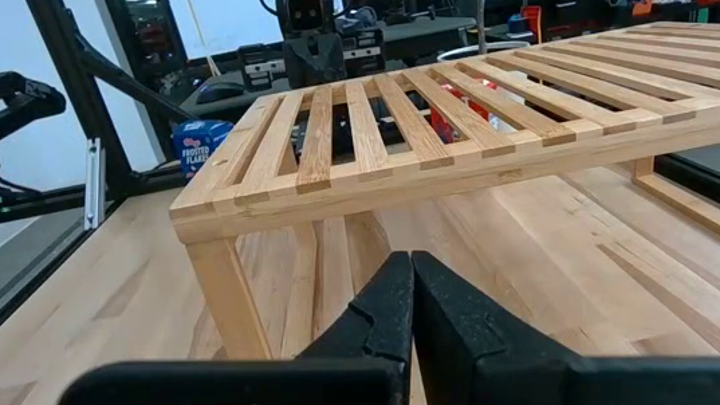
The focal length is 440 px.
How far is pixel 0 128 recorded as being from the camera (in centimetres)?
71.4

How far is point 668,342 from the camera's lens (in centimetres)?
27.5

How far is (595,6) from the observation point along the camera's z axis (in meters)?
2.94

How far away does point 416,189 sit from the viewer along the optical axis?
0.19 meters

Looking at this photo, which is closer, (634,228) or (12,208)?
(634,228)

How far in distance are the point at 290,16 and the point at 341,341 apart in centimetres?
53.3

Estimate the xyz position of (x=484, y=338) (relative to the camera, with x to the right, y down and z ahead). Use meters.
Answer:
(0.018, 0.020, 0.063)

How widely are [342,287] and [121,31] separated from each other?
325.1 cm

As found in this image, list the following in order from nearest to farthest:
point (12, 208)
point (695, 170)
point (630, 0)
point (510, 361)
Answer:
point (510, 361) < point (695, 170) < point (12, 208) < point (630, 0)

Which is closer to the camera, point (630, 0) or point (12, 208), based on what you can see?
point (12, 208)

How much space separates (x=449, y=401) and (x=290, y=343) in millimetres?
290

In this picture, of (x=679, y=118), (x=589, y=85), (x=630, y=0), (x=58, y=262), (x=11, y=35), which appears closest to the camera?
(x=679, y=118)

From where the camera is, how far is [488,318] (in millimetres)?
70

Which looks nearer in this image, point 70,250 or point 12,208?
point 70,250

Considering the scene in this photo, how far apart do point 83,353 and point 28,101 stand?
21.86 inches

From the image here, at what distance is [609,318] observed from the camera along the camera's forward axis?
0.992 ft

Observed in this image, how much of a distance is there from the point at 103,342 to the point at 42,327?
3.66 inches

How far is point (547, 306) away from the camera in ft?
1.07

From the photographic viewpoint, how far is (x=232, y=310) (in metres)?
0.21

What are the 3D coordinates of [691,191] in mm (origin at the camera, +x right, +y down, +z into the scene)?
(343, -12, 438)

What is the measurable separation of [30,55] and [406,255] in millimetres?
2889

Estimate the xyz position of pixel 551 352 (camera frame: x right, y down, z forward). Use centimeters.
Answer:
(2.6, 2.0, 5.9)

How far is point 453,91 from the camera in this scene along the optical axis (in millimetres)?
338
